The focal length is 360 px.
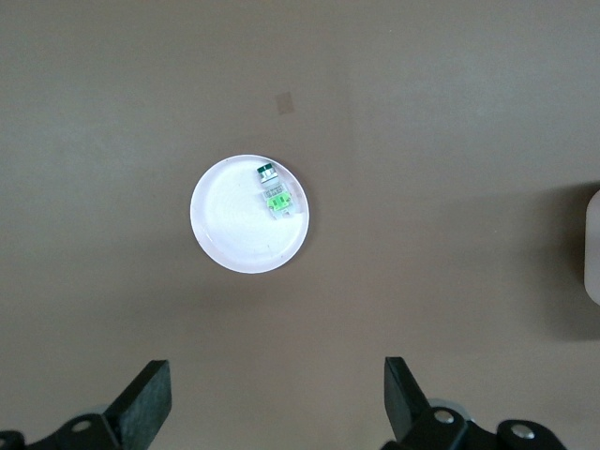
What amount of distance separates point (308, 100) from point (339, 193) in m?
0.146

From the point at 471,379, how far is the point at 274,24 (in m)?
0.645

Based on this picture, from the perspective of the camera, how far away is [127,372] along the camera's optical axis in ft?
2.094

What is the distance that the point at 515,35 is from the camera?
1.678ft

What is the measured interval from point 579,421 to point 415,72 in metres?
0.638

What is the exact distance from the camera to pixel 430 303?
0.589 meters

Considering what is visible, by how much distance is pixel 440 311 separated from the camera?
1.937 ft

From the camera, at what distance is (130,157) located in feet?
1.867

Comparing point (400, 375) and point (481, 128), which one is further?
point (481, 128)

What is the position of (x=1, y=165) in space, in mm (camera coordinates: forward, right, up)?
(580, -486, 102)

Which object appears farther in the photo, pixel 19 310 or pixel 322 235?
pixel 19 310

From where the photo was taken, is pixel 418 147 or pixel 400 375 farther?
pixel 418 147

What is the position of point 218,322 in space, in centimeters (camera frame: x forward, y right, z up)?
(61.3, -14.2, -15.7)

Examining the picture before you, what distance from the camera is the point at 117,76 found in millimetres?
547

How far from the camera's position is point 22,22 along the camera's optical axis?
0.540m

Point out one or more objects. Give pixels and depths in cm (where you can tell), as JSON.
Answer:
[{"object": "box", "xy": [592, 246]}, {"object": "pink plate", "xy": [220, 234], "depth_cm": 58.3}]

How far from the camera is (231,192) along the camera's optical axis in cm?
56.9

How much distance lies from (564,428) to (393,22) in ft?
2.361
